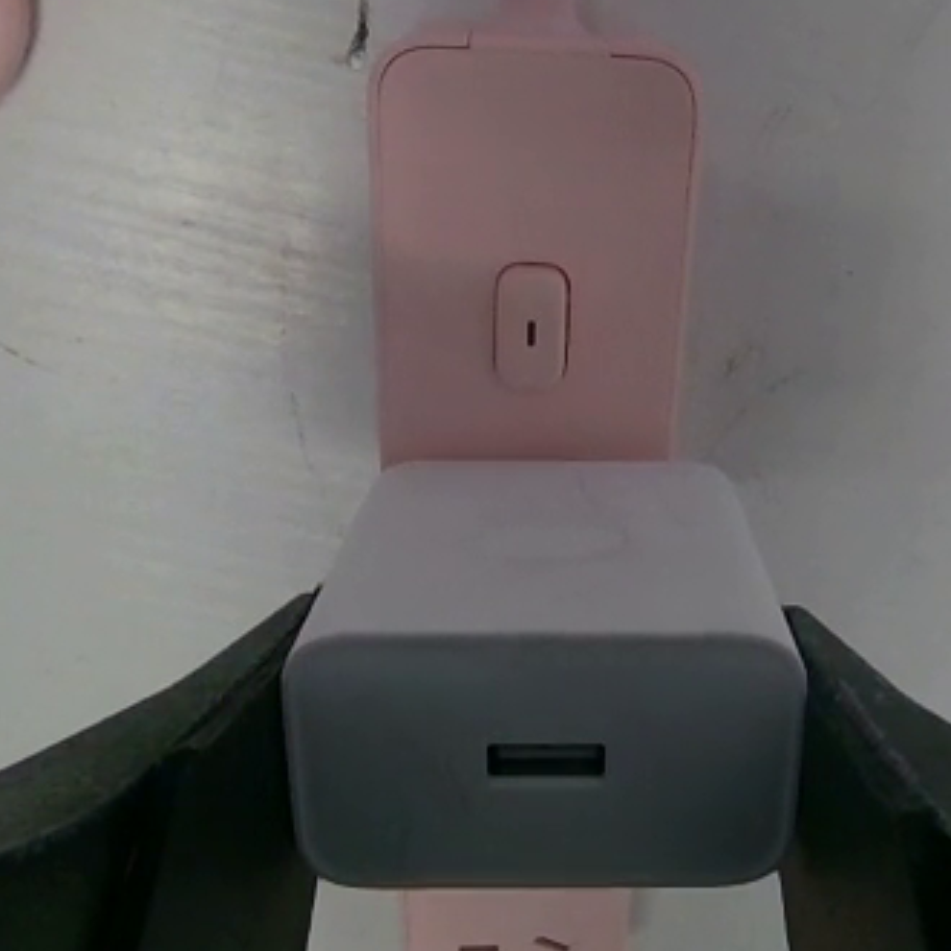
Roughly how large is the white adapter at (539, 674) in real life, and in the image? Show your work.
True size ≈ 5.2 cm
Edge pixels: (286, 674), (802, 674)
Size in the image = 802 − 286 = 516 px
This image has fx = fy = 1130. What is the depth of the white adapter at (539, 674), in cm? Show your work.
Depth = focal length × true size ÷ size in the image = 1130 × 5.2 ÷ 516 = 11.4 cm
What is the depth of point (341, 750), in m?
0.114
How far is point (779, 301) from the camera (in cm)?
18.8
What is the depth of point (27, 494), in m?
0.194
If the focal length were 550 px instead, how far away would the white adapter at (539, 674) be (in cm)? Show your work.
Depth = focal length × true size ÷ size in the image = 550 × 5.2 ÷ 516 = 5.5 cm
